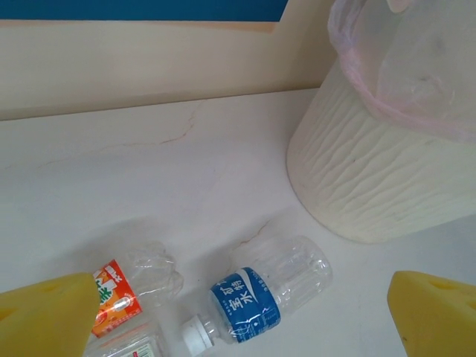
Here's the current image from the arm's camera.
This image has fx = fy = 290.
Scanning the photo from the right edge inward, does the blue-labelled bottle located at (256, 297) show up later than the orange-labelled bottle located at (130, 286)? No.
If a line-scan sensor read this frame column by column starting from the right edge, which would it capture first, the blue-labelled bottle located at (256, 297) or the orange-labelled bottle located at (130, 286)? The blue-labelled bottle.
